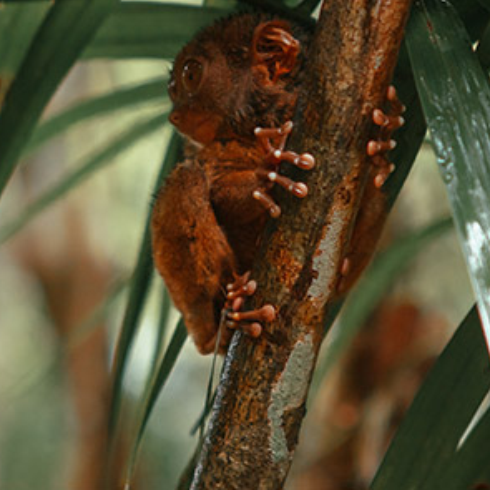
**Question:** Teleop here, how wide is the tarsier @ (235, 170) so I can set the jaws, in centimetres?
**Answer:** Approx. 7 cm.

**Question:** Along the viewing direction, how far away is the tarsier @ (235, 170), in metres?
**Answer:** Approx. 0.57 m.

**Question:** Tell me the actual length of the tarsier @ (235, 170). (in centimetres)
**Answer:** Approx. 12 cm.

